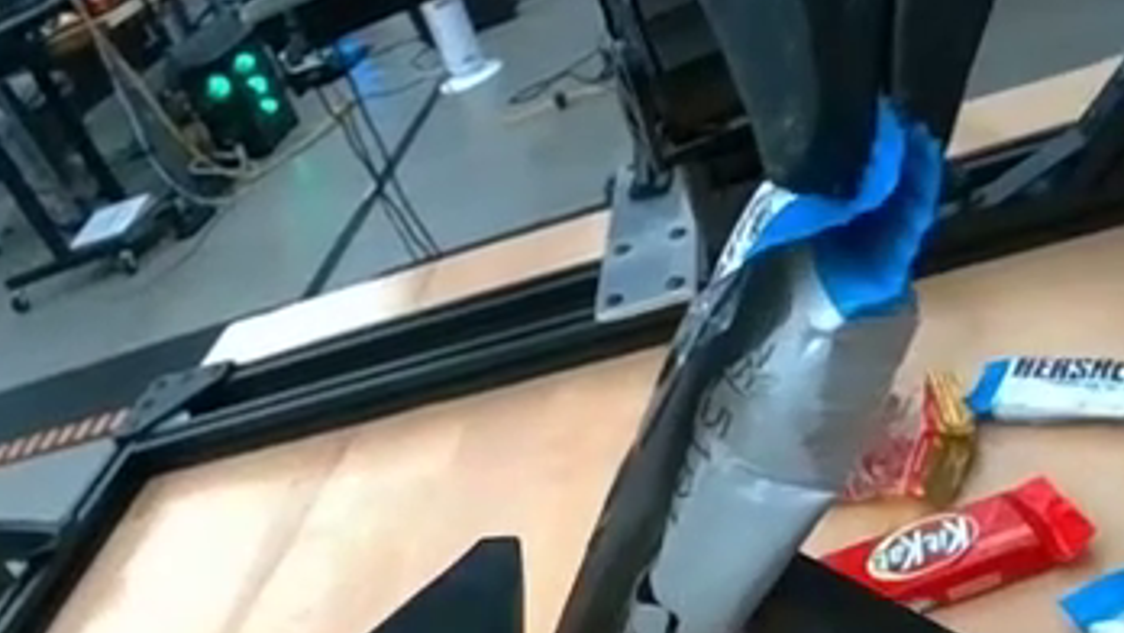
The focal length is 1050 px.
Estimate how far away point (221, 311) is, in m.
3.361
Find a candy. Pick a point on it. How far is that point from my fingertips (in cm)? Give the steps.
Where the fingertips would meet: at (637, 599), depth ≈ 11.0 cm
Candy: at (1019, 534), depth ≈ 31.6 cm
Forward = object depth - fingertip depth = 31.6 - 11.0 = 20.6 cm
Right of the fingertips ≈ 13.5 cm
Down from the fingertips ≈ 1.7 cm
Distance = sqrt(forward^2 + right^2 + down^2) = sqrt(20.6^2 + 13.5^2 + 1.7^2) = 24.7 cm
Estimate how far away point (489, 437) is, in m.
0.495
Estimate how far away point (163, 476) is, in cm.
59.4
